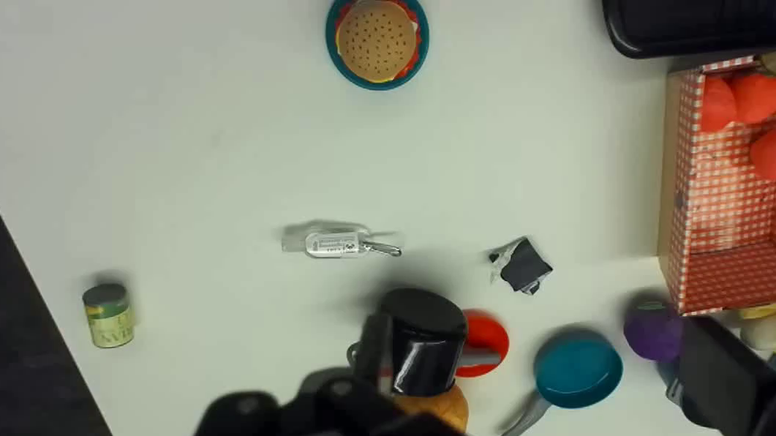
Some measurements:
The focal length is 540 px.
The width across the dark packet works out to 2.2 inches.
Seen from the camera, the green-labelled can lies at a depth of 23.4 inches.
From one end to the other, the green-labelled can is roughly 3.1 inches.
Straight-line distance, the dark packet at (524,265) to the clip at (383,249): 6.8 inches.
